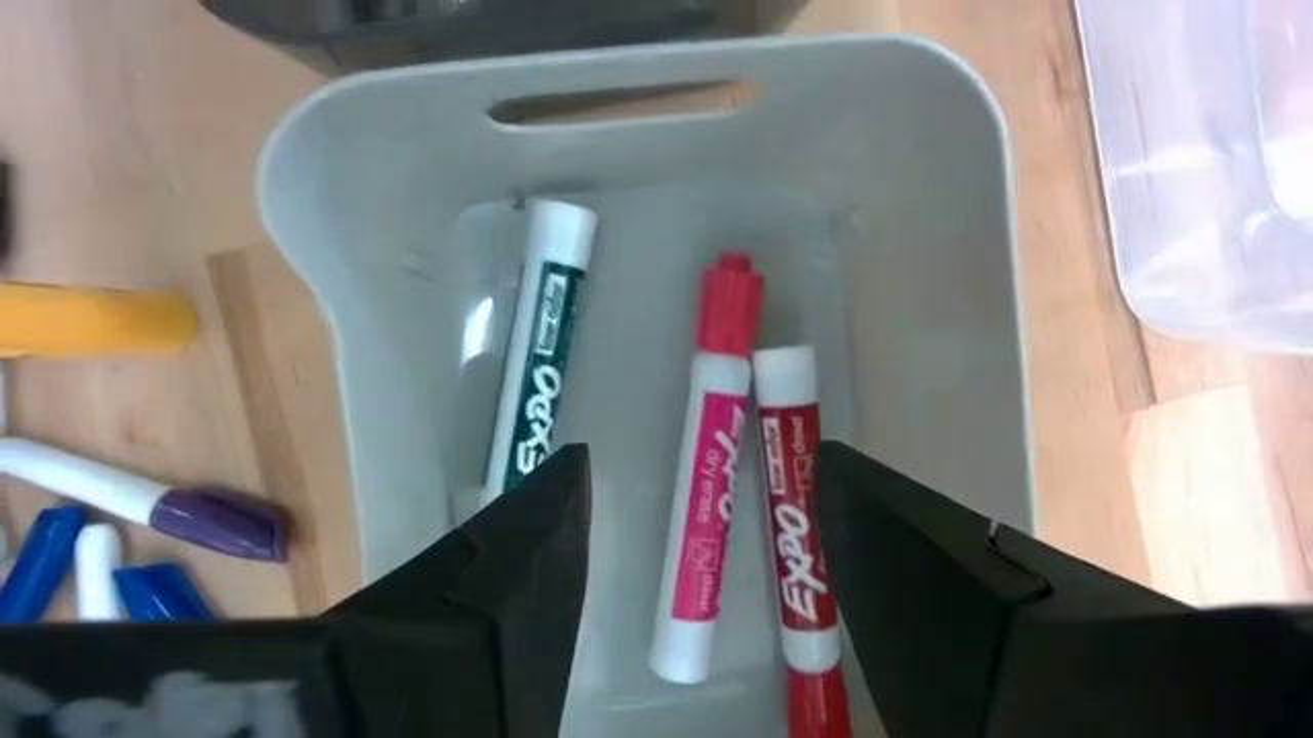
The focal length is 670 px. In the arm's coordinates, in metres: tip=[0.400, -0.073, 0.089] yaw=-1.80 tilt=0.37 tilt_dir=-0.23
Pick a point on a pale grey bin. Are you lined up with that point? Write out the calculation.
Pale grey bin: at (944, 267)
Spot straight below the gripper: (691, 436)
Offset right in the image: about 0.054 m
Offset up in the image: about 0.040 m
Image right, in the arm's axes = (cos(yaw), sin(yaw)) = (cos(-1.80), sin(-1.80)) = (-0.227, -0.974)
Image up, in the arm's axes = (-sin(yaw), cos(yaw)) = (0.974, -0.227)
Move = offset right * image right + offset up * image up = 0.054 * (-0.227, -0.974) + 0.040 * (0.974, -0.227) = (0.027, -0.062) m
New position = tip + move = (0.400, -0.073) + (0.027, -0.062) = (0.427, -0.135) m
Distance to move = sqrt(0.027^2 + (-0.062)^2) = 0.068 m
Lined up (within 0.02 m)? 0.068 >= 0.02, so no
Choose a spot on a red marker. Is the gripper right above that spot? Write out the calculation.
Red marker: at (788, 511)
Spot straight below the gripper: (691, 436)
Offset right in the image: about 0.028 m
Offset up in the image: about -0.021 m
Image right, in the arm's axes = (cos(yaw), sin(yaw)) = (cos(-1.80), sin(-1.80)) = (-0.227, -0.974)
Image up, in the arm's axes = (-sin(yaw), cos(yaw)) = (0.974, -0.227)
Move = offset right * image right + offset up * image up = 0.028 * (-0.227, -0.974) + (-0.021) * (0.974, -0.227) = (-0.027, -0.023) m
New position = tip + move = (0.400, -0.073) + (-0.027, -0.023) = (0.373, -0.096) m
Distance to move = sqrt((-0.027)^2 + (-0.023)^2) = 0.035 m
Lined up (within 0.02 m)? 0.035 >= 0.02, so no
